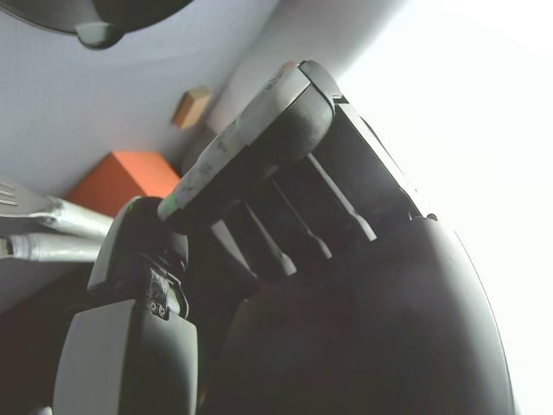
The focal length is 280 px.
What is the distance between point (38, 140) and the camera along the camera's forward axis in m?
0.23

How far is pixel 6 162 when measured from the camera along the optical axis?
0.23m

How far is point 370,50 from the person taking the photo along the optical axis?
0.30 meters

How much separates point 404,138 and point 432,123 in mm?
33

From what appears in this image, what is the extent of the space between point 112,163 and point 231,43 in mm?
191

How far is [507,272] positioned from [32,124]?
0.54 m

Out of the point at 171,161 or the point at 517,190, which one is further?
the point at 171,161

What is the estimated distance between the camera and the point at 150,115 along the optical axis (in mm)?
319

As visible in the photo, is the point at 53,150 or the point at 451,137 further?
the point at 451,137

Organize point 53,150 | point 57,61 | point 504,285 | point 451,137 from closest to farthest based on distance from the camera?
1. point 57,61
2. point 53,150
3. point 451,137
4. point 504,285

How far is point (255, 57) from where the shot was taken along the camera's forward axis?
353 millimetres

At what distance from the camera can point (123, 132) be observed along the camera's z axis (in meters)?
0.31

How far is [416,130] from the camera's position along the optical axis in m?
0.33

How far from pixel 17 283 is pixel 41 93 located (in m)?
0.41

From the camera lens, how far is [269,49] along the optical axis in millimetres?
342

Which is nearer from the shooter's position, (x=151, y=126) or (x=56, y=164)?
(x=56, y=164)

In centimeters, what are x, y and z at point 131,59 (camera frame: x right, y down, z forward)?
(-13.2, -13.0, 22.7)

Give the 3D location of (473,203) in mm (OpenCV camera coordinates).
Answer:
(222, -21, 354)

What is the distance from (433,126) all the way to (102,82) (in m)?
0.33

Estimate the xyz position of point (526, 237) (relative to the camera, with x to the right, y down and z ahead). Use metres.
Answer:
(0.289, 0.021, 0.352)

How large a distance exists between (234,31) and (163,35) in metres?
0.09

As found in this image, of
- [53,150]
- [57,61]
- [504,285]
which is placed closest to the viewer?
[57,61]

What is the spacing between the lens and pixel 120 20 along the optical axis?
167 mm
